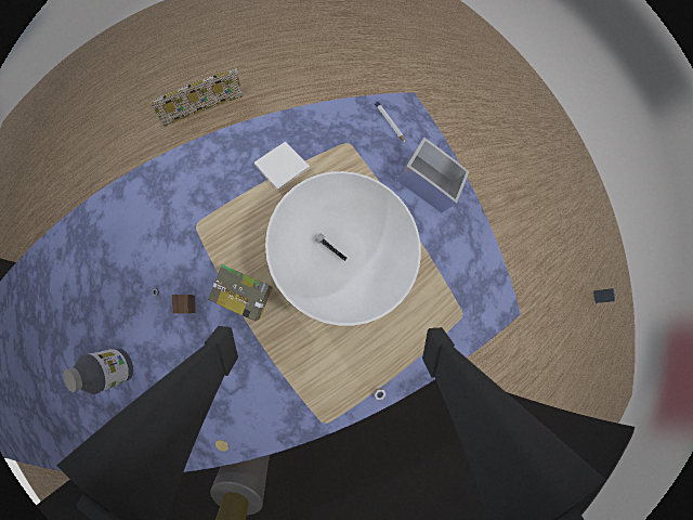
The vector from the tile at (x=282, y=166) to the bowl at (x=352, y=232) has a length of 0.152 meters.
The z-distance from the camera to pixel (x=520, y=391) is 1.278 meters.
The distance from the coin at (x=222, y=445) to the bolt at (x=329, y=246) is 0.357 meters.
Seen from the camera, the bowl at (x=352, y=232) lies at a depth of 0.364 meters.
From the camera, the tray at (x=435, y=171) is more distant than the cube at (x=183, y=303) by 0.139 meters.
